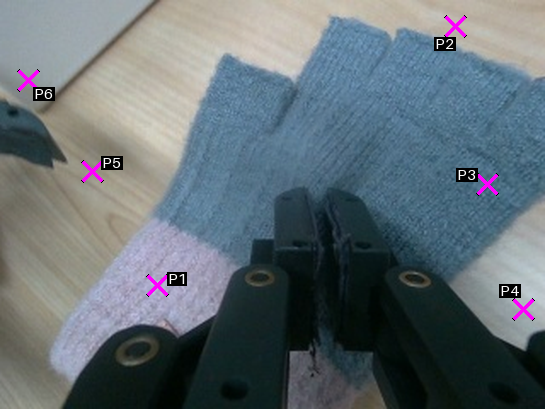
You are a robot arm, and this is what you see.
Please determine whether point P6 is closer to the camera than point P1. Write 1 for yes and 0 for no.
0

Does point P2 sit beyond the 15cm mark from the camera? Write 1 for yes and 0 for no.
1

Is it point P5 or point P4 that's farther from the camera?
point P5

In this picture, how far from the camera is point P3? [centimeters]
9.1cm

